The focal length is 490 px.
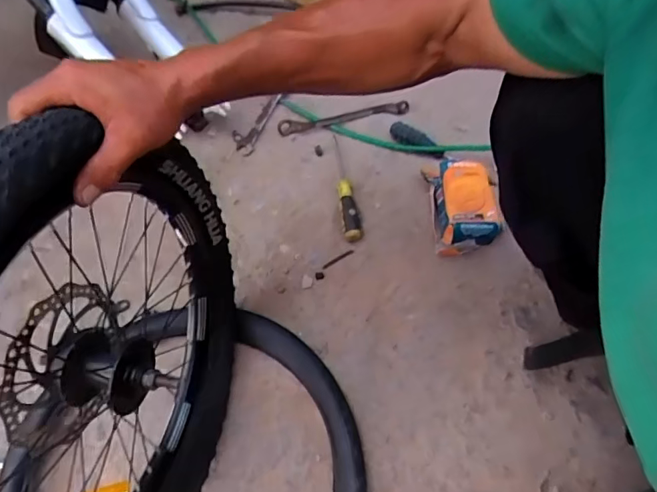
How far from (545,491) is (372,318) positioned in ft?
0.99

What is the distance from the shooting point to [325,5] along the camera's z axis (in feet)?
1.28

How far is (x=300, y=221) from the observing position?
0.78 m

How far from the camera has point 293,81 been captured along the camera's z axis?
40.5 centimetres

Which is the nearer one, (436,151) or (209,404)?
(209,404)

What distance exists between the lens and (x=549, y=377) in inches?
25.69

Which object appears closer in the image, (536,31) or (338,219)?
(536,31)

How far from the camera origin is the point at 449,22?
387 millimetres

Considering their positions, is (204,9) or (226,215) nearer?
(226,215)

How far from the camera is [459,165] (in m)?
0.72

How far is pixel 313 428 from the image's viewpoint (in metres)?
0.64

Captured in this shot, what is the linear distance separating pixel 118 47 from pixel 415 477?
945mm

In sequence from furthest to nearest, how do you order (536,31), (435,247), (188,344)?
(435,247) → (188,344) → (536,31)

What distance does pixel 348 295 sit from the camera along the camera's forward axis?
709mm

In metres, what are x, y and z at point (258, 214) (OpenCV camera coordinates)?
(-0.112, -0.051, 0.781)

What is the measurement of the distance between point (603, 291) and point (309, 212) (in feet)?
1.67

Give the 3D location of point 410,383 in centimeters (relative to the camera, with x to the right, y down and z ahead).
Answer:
(11.1, 18.7, 66.3)

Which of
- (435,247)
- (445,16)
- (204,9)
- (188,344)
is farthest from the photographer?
(204,9)

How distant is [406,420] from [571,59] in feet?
1.57

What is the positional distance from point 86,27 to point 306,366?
1.853 feet

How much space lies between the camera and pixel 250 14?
3.172 feet

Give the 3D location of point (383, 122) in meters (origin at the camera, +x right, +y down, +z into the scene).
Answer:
(0.096, -0.217, 0.851)

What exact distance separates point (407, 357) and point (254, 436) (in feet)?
0.76
